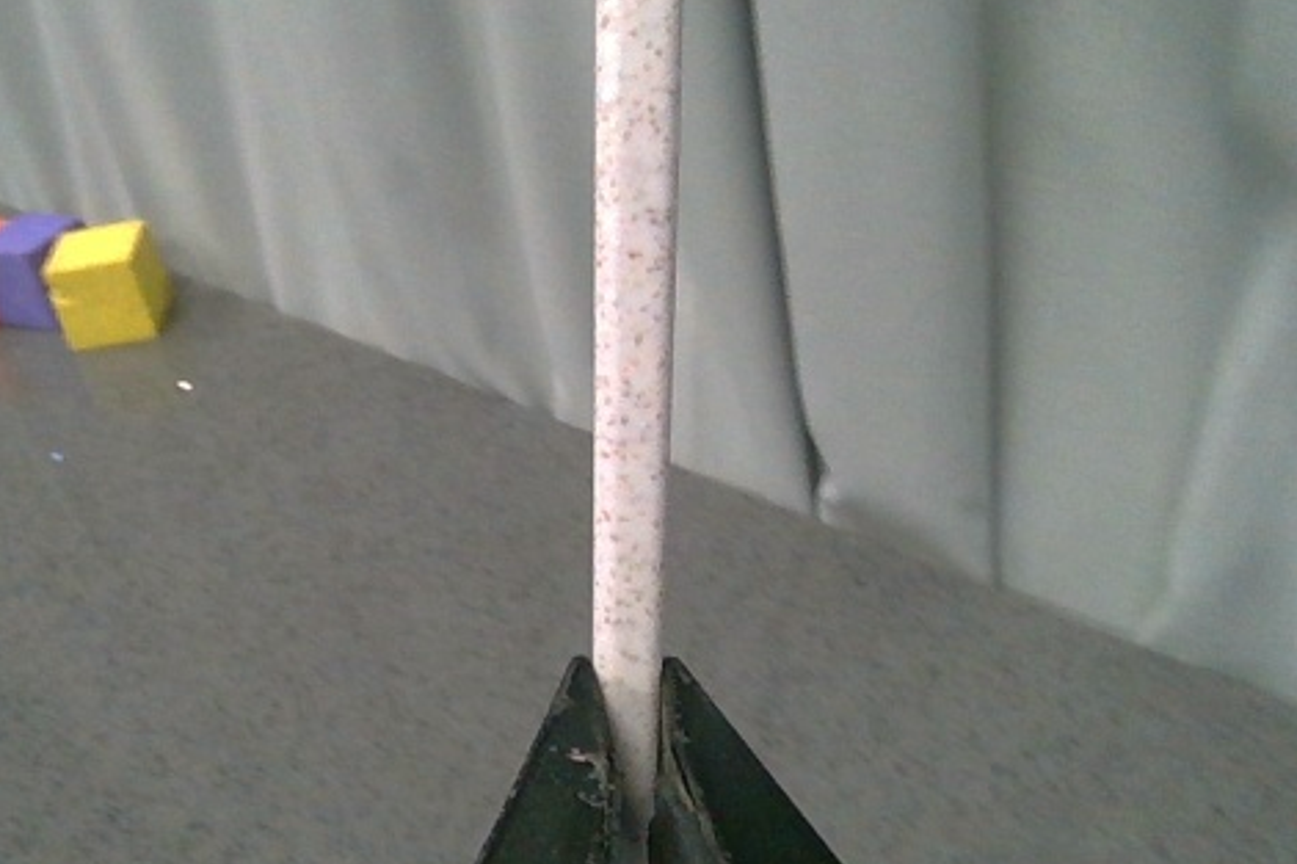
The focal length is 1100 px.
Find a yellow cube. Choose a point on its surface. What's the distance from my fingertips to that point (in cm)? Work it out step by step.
Where the fingertips would meet: pixel (592, 690), depth: about 10.0 cm
Yellow cube: pixel (109, 285), depth: about 74.0 cm
Ahead = object depth - fingertip depth = 74.0 - 10.0 = 64.0 cm
Right of the fingertips: about -27.6 cm
Down from the fingertips: about -12.9 cm
Distance = sqrt(ahead^2 + right^2 + down^2) = sqrt(64.0^2 + (-27.6)^2 + (-12.9)^2) = 70.9 cm
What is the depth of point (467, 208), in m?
0.579
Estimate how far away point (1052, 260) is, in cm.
39.8
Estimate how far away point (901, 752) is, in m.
0.400
